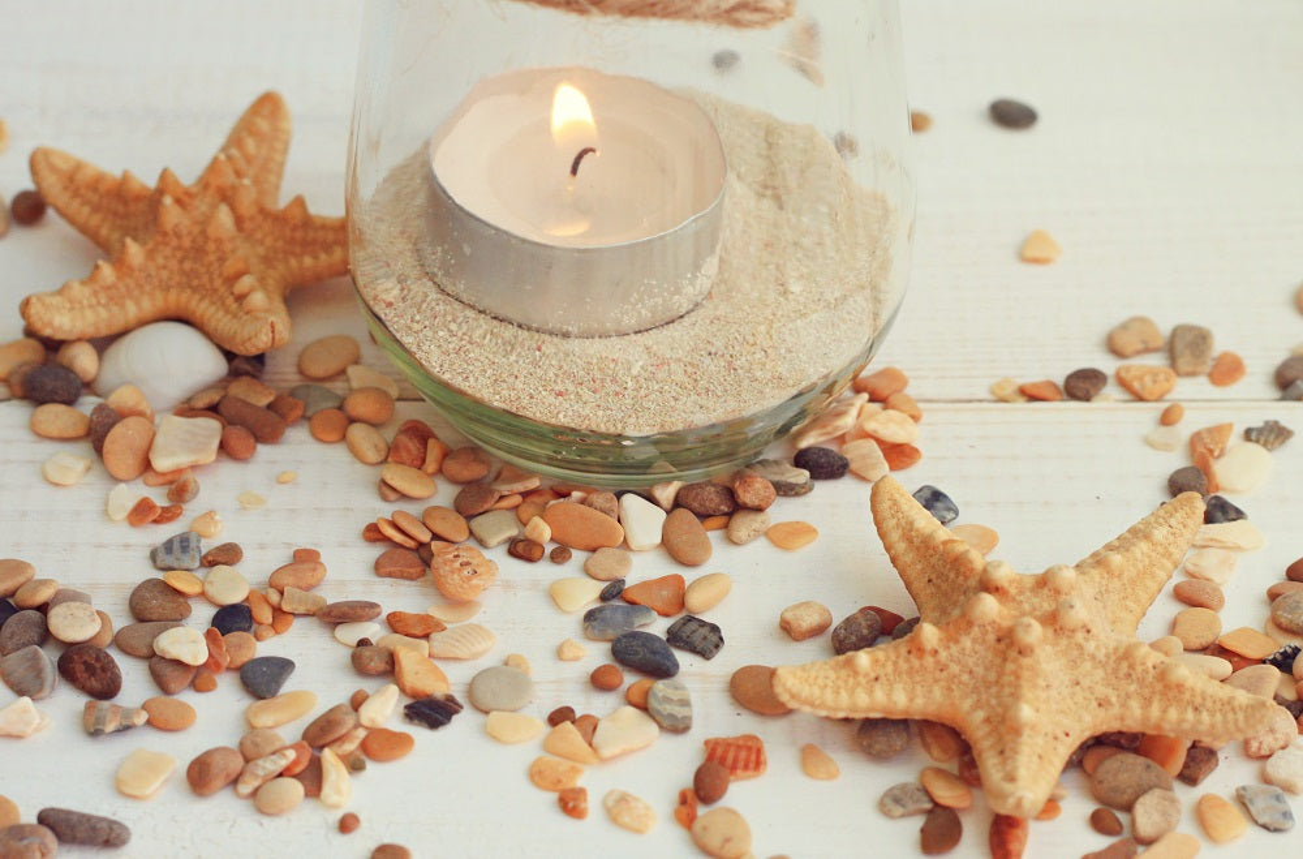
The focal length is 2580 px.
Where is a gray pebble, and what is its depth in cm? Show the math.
Position in the image: (84, 828)
Edges: (37, 817), (130, 838)
Size in pixels = √((130 - 37)² + (838 - 817)²) = 95 px
Real size ≈ 1.1 cm
Distance = focal length · real size / size in pixels = 2580 · 1.1 / 95 = 29.9 cm
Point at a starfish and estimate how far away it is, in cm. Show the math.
Position in the image: (1028, 653)
Edges: (778, 669), (1274, 704)
Size in pixels = √((1274 - 778)² + (704 - 669)²) = 497 px
Real size ≈ 5.8 cm
Distance = focal length · real size / size in pixels = 2580 · 5.8 / 497 = 30.1 cm
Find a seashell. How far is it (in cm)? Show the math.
Position in the image: (162, 363)
Edges: (99, 366), (226, 360)
Size in pixels = √((226 - 99)² + (366 - 360)²) = 127 px
Real size ≈ 1.7 cm
Distance = focal length · real size / size in pixels = 2580 · 1.7 / 127 = 34.5 cm
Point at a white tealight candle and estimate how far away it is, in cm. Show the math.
Position in the image: (575, 201)
Edges: (434, 188), (718, 214)
Size in pixels = √((718 - 434)² + (214 - 188)²) = 285 px
Real size ≈ 3.7 cm
Distance = focal length · real size / size in pixels = 2580 · 3.7 / 285 = 33.5 cm
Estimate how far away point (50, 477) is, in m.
0.342
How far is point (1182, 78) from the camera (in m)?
0.433
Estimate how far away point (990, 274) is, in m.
0.388
